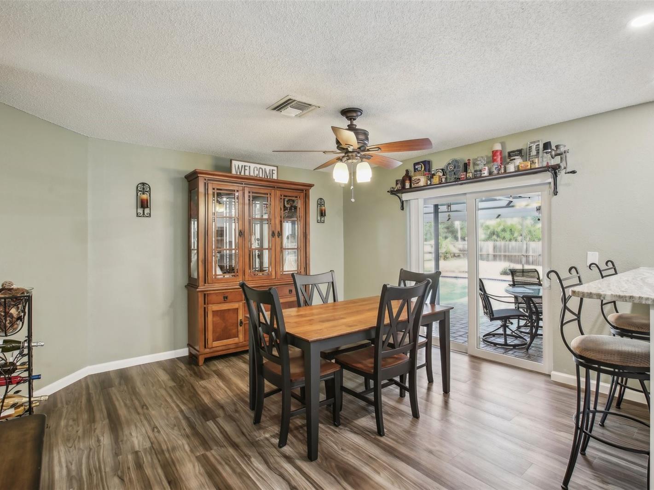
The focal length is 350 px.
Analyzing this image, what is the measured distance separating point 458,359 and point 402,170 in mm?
2500

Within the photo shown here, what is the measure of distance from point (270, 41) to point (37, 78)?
170 centimetres

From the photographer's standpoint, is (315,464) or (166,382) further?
(166,382)

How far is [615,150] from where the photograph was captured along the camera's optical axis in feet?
9.44

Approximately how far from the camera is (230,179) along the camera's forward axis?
13.4 ft

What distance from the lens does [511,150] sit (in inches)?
140

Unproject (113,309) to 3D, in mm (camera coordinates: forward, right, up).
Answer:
(3807, -2286, -690)

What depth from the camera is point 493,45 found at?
195 centimetres

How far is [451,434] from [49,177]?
3.95 metres

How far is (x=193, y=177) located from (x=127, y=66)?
181 centimetres

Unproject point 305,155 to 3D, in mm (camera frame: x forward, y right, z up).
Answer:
(4438, -262, 1143)

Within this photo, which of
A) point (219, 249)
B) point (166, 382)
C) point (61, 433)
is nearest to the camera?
point (61, 433)

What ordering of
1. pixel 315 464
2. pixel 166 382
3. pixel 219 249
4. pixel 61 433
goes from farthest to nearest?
pixel 219 249
pixel 166 382
pixel 61 433
pixel 315 464

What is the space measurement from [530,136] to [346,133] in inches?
83.7

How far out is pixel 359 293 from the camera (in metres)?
5.37

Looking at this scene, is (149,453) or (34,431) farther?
(149,453)

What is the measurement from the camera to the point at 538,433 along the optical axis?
2327 mm

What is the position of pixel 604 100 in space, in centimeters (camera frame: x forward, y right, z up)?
(268, 221, 115)

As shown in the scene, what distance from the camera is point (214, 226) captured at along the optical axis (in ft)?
13.1

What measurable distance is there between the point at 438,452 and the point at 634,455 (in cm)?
119

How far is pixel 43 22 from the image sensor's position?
1.80 meters

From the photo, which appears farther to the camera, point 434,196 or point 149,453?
point 434,196

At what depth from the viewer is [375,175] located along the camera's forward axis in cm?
511
